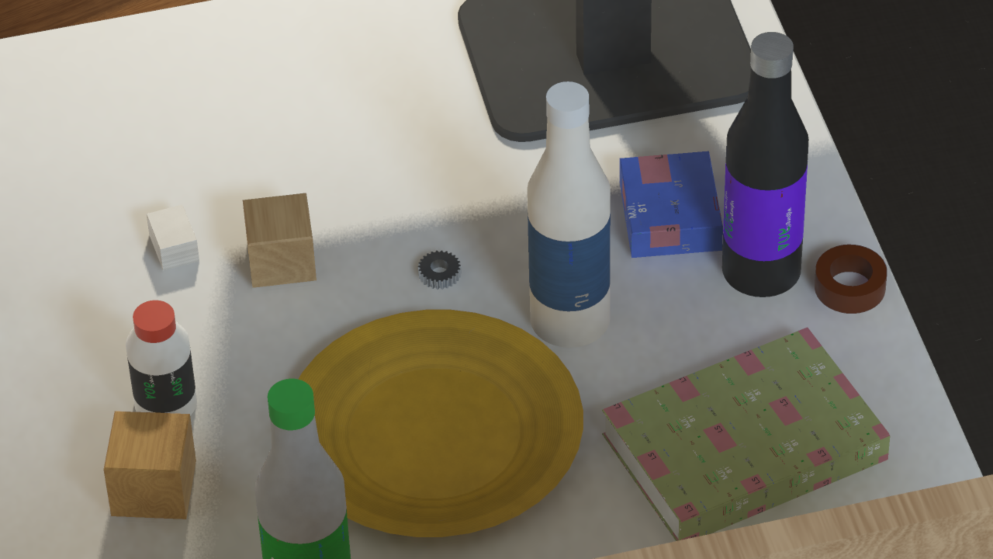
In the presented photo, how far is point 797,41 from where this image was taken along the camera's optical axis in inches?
157.88

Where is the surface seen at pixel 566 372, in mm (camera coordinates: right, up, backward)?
(51, -68, -2562)

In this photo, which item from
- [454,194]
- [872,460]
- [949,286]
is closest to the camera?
[872,460]

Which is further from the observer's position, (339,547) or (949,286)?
(949,286)

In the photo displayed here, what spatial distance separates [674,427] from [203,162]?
0.470 meters

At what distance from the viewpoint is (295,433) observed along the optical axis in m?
2.276

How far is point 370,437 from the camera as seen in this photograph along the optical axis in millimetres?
2542

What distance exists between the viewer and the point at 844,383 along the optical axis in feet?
8.317

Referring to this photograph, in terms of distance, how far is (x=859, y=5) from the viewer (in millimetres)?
4048

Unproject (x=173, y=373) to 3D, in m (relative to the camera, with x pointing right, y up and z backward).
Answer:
(-0.233, -0.067, -2.521)

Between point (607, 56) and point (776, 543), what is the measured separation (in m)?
1.049

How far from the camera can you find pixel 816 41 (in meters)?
4.009

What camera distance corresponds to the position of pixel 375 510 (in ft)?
8.148

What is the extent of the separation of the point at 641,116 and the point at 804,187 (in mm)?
223

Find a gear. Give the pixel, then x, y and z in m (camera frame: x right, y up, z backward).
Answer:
(438, 262), at (-0.044, 0.013, -2.657)

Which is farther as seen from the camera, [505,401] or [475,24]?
[475,24]

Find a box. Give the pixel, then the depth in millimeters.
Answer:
[670,204], 2662 millimeters

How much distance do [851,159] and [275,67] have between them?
47.61 inches

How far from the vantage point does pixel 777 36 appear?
8.168 ft
